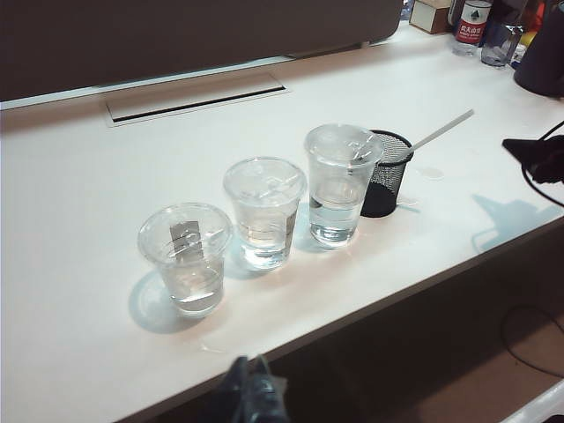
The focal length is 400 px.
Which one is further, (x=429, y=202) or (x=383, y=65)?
(x=383, y=65)

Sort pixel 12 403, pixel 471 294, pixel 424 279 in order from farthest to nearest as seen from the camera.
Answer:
pixel 471 294 > pixel 424 279 > pixel 12 403

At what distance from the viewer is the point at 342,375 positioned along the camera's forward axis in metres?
1.165

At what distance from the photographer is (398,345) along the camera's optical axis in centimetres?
124.4

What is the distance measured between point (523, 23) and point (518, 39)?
0.546ft

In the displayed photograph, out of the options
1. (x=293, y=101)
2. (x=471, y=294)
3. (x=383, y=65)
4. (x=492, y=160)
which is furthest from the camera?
(x=471, y=294)

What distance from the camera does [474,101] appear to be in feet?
2.954

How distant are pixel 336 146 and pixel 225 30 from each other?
568mm

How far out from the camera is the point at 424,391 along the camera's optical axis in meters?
1.137

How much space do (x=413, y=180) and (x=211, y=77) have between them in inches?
21.52

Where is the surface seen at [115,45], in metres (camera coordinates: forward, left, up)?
(0.812, 0.351, 0.338)

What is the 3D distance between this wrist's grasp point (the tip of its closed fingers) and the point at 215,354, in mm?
362

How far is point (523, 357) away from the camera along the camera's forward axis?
4.021ft

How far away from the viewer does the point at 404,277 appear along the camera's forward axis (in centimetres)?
51.9

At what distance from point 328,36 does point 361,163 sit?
70.5 cm

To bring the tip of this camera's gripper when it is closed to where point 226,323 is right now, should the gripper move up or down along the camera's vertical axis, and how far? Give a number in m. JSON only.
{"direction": "down", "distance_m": 0.090}

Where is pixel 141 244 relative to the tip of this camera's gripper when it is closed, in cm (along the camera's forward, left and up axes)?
(30.4, 13.8, 0.6)

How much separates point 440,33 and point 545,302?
96.4cm

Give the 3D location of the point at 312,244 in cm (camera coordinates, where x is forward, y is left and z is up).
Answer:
(55.6, -3.2, -4.5)

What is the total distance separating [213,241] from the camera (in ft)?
1.391

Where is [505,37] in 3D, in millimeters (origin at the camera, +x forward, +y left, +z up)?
(1016, -546, 443)

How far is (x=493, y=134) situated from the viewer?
0.794 m

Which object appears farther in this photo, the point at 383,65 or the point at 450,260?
the point at 383,65

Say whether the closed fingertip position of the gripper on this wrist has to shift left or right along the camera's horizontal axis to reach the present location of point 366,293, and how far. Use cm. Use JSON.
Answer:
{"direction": "right", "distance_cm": 10.4}

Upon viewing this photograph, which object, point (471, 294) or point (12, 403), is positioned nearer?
point (12, 403)

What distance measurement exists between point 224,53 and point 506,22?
0.732m

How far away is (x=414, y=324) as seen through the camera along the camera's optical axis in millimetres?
1300
